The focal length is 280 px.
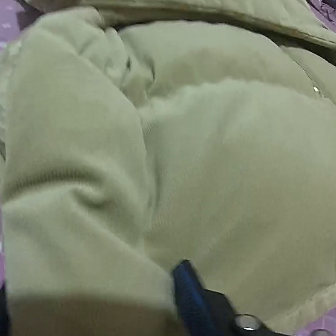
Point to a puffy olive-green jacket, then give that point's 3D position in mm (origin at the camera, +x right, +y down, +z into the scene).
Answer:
[236, 146], at (38, -12, 151)

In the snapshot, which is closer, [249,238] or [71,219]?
[71,219]

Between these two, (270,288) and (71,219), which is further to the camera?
(270,288)

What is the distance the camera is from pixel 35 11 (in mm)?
300

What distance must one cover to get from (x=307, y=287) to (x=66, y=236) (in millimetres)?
132

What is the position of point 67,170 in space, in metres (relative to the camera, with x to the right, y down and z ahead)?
(-0.038, 0.001, 0.103)

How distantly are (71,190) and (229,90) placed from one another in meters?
0.12

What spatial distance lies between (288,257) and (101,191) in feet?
0.33

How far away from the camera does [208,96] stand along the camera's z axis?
169 mm

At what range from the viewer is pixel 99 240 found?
0.09m

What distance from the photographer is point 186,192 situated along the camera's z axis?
13.4cm

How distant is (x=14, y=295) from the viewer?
0.245ft

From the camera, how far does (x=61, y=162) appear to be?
4.07 inches

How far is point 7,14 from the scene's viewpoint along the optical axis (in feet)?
0.93

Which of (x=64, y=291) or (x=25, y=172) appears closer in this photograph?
(x=64, y=291)

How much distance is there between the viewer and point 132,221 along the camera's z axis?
0.11 m

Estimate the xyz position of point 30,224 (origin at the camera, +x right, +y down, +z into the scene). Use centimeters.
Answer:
(-4.8, 2.0, 8.8)

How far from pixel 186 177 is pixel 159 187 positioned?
0.01m
